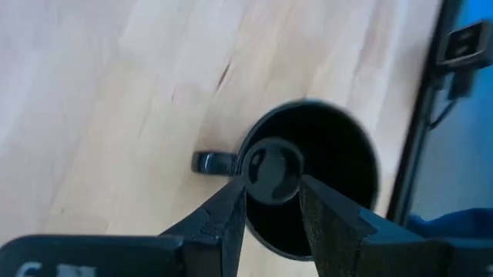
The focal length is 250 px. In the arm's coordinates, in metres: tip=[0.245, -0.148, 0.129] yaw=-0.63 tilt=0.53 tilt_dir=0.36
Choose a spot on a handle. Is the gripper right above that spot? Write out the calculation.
Handle: pixel (211, 162)
Going straight down, the gripper lands at: (216, 172)
Gap right in the image ≈ -0.013 m
Gap up in the image ≈ 0.010 m
Image right, in the arm's axes = (cos(yaw), sin(yaw)) = (cos(-0.63), sin(-0.63)) = (0.808, -0.589)
Image up, in the arm's axes = (-sin(yaw), cos(yaw)) = (0.589, 0.808)
Move = gap right × image right + gap up × image up = -0.013 × (0.808, -0.589) + 0.010 × (0.589, 0.808) = (-0.005, 0.016) m
Goal = tip + move = (0.245, -0.148) + (-0.005, 0.016) = (0.240, -0.132) m
Distance to move = √((-0.005)² + 0.016²) = 0.017 m
Lined up (within 0.02 m)? 0.017 < 0.02, so yes
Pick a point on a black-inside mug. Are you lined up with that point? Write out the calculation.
Black-inside mug: pixel (305, 122)
Going straight down, the gripper lands at: (216, 172)
Gap right in the image ≈ 0.068 m
Gap up in the image ≈ 0.044 m
Image right, in the arm's axes = (cos(yaw), sin(yaw)) = (cos(-0.63), sin(-0.63)) = (0.808, -0.589)
Image up, in the arm's axes = (-sin(yaw), cos(yaw)) = (0.589, 0.808)
Move = gap right × image right + gap up × image up = 0.068 × (0.808, -0.589) + 0.044 × (0.589, 0.808) = (0.081, -0.004) m
Goal = tip + move = (0.245, -0.148) + (0.081, -0.004) = (0.326, -0.152) m
Distance to move = √(0.081² + (-0.004)²) = 0.081 m
Lined up (within 0.02 m)? 0.081 ≥ 0.02, so no
